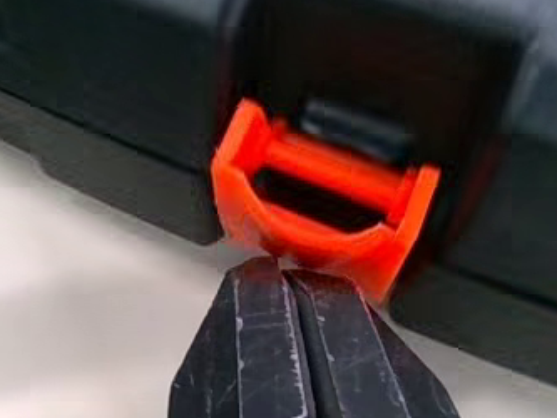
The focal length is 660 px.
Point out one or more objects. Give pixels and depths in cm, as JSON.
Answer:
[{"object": "orange latch", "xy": [327, 194], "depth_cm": 9.1}]

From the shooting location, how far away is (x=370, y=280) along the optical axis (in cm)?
9.1

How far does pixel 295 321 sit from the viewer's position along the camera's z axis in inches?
3.00

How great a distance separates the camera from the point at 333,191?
89 millimetres

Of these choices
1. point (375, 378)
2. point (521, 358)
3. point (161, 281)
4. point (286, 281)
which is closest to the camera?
point (375, 378)

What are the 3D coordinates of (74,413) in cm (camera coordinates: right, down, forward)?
(-3.6, 3.6, 11.4)

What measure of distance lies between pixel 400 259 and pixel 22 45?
0.214ft

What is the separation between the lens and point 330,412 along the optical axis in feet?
0.203

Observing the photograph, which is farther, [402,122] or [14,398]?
[14,398]

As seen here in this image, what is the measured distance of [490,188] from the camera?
0.084m

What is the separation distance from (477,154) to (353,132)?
0.017 meters

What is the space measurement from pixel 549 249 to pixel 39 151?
96 mm

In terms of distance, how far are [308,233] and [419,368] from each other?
0.96 inches

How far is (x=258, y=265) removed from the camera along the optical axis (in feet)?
0.295

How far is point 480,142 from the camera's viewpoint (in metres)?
0.082

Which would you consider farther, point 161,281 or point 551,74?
point 161,281

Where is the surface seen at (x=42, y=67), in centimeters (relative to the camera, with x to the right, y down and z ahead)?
(-3.6, -2.2, 10.3)

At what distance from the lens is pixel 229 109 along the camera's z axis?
0.094 metres
